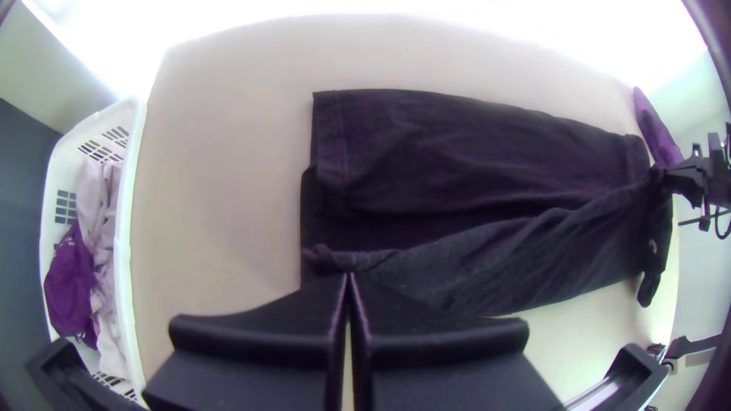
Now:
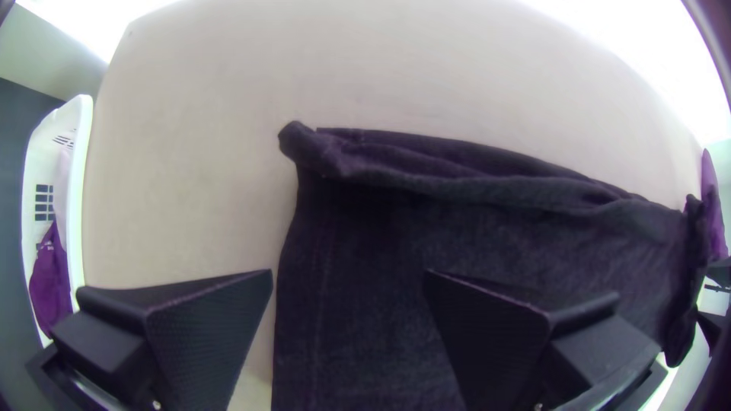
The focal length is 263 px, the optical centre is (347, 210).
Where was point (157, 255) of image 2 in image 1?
[212, 177]
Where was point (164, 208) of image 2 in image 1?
[219, 147]
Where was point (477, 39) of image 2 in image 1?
[393, 44]
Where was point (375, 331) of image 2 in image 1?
[356, 182]
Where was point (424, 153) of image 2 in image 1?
[366, 94]
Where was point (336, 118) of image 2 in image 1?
[321, 90]
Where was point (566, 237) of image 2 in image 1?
[462, 127]
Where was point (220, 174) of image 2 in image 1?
[260, 123]
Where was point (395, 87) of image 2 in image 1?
[350, 73]
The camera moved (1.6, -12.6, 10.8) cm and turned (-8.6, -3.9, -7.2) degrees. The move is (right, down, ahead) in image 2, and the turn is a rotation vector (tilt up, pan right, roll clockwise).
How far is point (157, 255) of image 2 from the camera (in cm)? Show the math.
In image 1: (212, 177)
Lens distortion: too large to triangulate
Depth ≈ 15.4 cm
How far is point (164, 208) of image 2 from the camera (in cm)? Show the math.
In image 1: (219, 147)
Lens distortion: too large to triangulate
Depth ≈ 15.4 cm
